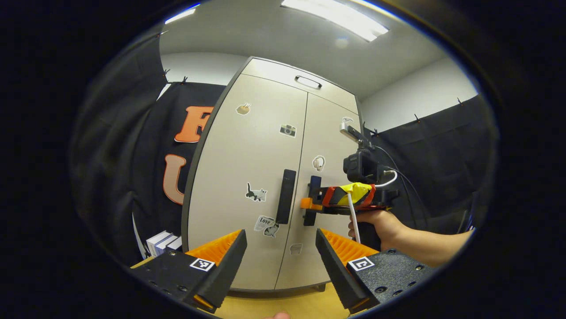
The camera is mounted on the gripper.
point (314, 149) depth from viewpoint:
0.41 metres
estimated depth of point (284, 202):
0.31 metres
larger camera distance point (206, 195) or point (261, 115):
Point (261, 115)
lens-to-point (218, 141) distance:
0.33 metres
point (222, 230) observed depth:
0.28 metres
